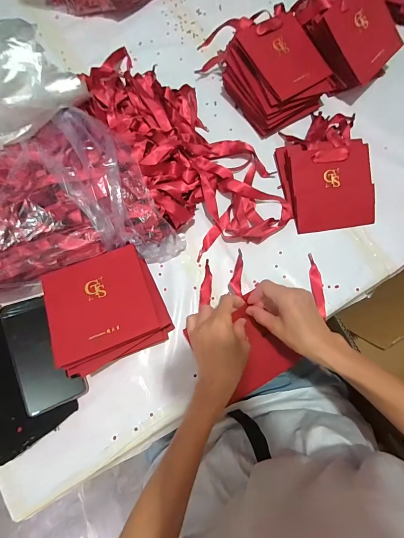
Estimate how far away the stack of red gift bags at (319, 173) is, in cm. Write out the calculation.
Endpoints: (319, 112), (319, 231)
Actual size: about 21.9 cm
Apparent size = 231 - 112 = 119 px
Focal length: about 290 px
Distance from the camera = focal length * actual size / apparent size = 290 * 21.9 / 119 = 53.4 cm
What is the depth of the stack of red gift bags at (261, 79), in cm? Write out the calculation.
Endpoints: (230, 19), (299, 120)
Actual size: about 23.8 cm
Apparent size = sqrt((299 - 230)^2 + (120 - 19)^2) = 122 px
Distance from the camera = focal length * actual size / apparent size = 290 * 23.8 / 122 = 56.6 cm
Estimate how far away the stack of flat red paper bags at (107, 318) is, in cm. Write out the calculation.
Endpoints: (50, 340), (161, 296)
Actual size: about 18.2 cm
Apparent size = sqrt((161 - 50)^2 + (340 - 296)^2) = 119 px
Distance from the camera = focal length * actual size / apparent size = 290 * 18.2 / 119 = 44.4 cm
